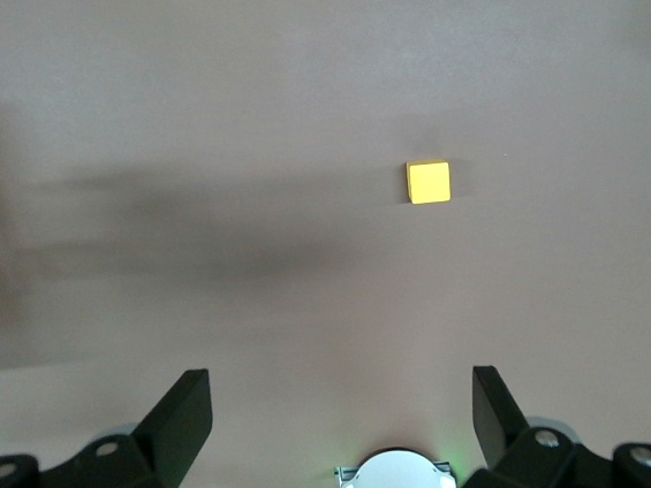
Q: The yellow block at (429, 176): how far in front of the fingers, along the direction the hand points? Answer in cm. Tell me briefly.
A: About 41.0 centimetres.
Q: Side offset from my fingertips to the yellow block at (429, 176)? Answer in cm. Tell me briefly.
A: Something like 8.7 centimetres to the right.
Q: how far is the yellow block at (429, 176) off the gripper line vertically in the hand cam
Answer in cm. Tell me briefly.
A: Approximately 5.9 centimetres up.
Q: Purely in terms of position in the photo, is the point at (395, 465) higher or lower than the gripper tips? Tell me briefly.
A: In the photo, the point at (395, 465) appears lower than the gripper tips.
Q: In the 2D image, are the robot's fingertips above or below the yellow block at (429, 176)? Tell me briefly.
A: The robot's fingertips appear below the yellow block at (429, 176) in the 2D image.
